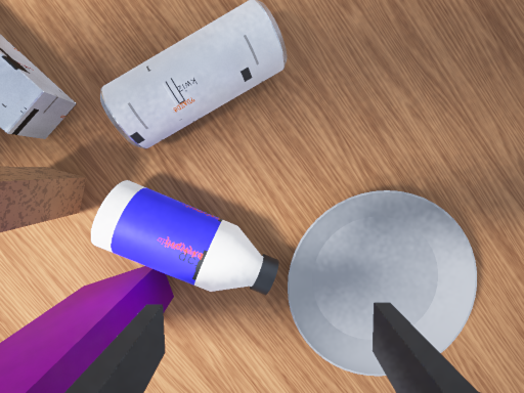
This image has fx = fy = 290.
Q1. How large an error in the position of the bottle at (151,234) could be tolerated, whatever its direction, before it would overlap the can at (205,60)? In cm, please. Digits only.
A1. 3

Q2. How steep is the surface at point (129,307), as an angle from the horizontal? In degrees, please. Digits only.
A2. 90

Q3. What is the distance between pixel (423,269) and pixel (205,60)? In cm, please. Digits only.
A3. 25

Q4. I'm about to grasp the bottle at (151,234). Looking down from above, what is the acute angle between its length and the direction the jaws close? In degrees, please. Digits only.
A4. 24

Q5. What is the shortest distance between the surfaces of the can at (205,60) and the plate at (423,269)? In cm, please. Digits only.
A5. 12

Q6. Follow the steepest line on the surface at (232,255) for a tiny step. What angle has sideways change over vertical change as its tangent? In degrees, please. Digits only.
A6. 52

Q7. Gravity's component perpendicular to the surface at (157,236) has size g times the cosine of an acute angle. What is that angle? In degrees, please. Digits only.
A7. 9

